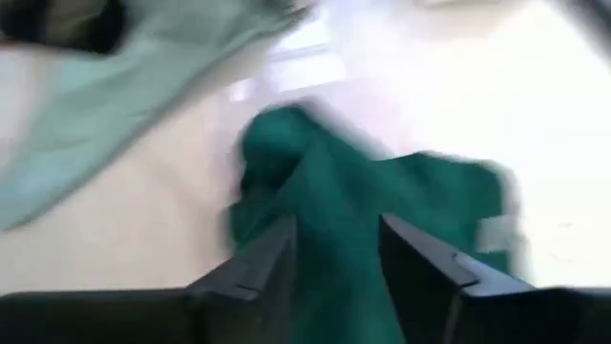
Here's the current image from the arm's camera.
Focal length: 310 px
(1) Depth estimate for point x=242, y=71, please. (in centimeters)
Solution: Roughly 30.1 cm from the viewpoint.
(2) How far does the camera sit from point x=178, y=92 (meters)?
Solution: Point x=178, y=92 sits about 0.290 m away.
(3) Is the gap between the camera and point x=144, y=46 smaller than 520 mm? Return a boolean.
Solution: true
